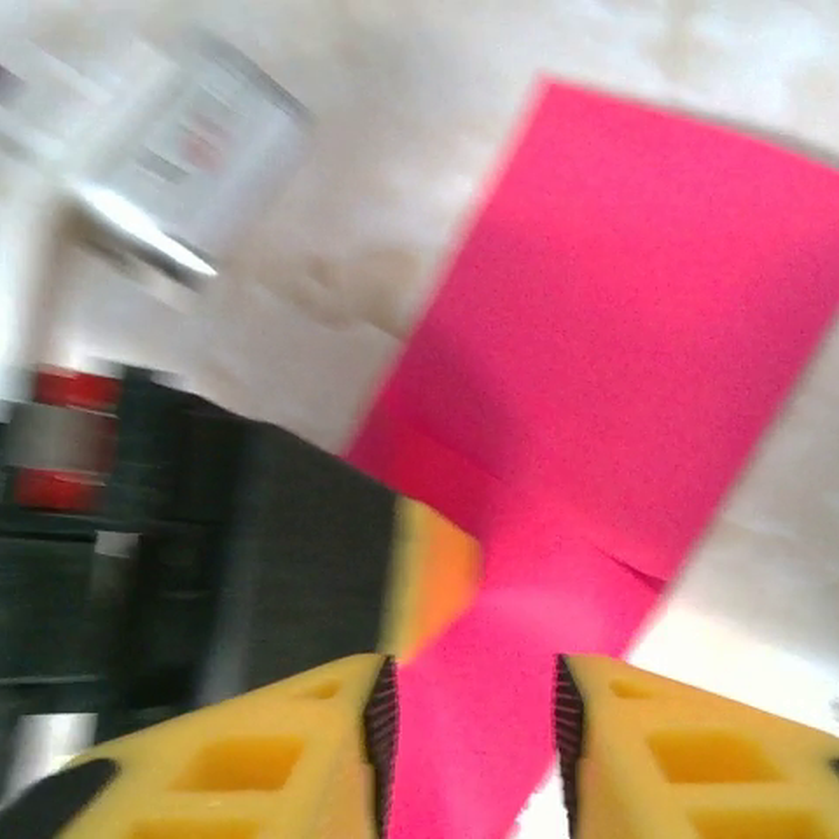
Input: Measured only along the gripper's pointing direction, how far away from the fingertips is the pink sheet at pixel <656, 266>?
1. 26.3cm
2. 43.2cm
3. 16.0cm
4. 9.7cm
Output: 4
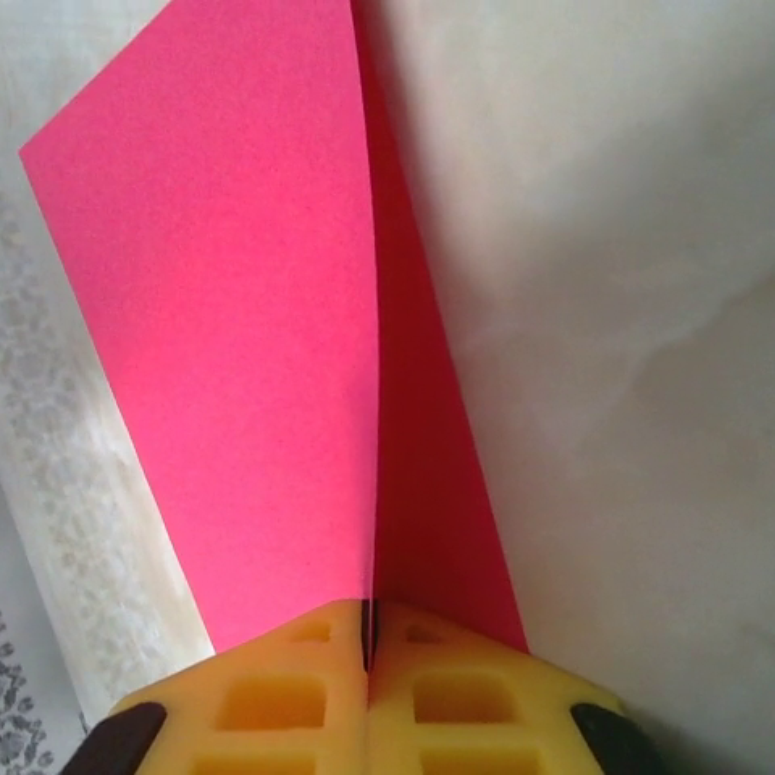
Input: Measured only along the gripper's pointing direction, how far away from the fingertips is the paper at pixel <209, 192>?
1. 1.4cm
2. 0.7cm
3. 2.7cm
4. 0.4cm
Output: 3
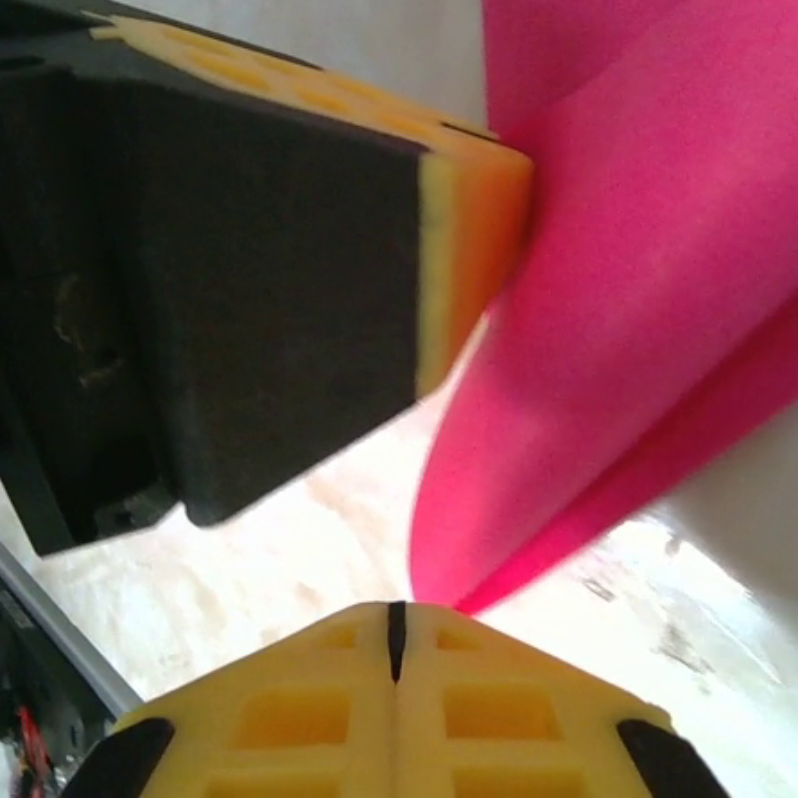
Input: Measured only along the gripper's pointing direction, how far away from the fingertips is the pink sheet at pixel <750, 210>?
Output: 1.7cm
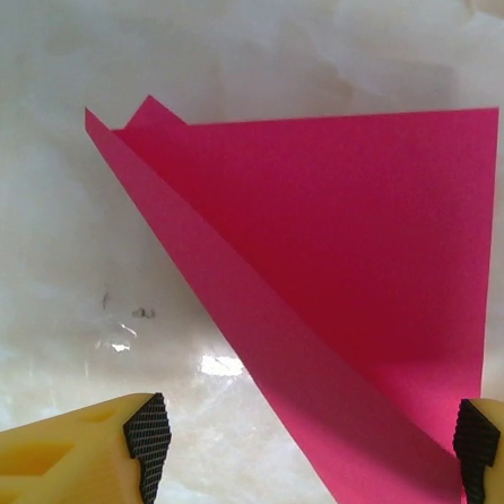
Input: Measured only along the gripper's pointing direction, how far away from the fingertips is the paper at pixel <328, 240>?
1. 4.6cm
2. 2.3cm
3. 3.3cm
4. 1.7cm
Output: 3
